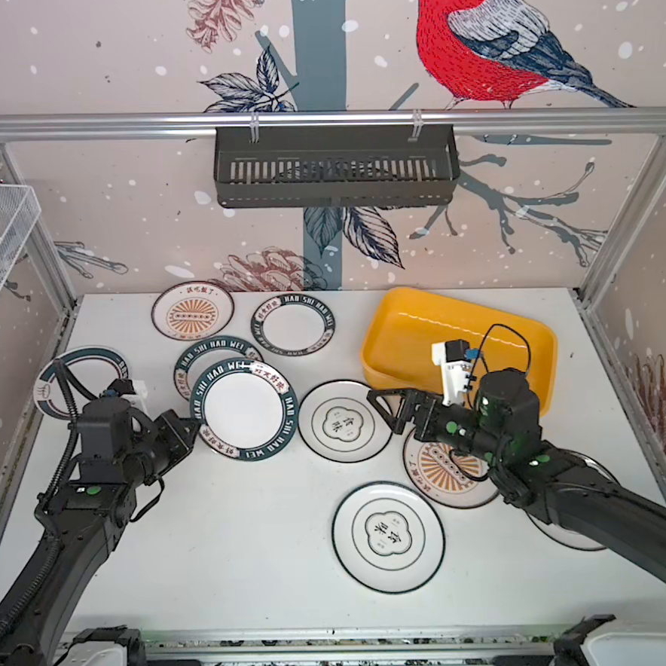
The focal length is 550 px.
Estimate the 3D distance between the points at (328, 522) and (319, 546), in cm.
4.1
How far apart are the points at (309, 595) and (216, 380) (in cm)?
36.2
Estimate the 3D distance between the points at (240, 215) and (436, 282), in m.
0.469
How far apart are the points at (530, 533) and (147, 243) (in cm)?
90.9
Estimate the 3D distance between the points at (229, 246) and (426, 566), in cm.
72.8
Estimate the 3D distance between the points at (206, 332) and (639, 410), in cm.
89.1
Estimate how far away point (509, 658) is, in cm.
76.0
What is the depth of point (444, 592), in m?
0.832
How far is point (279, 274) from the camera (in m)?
1.234
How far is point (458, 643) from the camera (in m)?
0.804
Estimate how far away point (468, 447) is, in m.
0.713
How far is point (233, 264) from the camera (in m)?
1.213
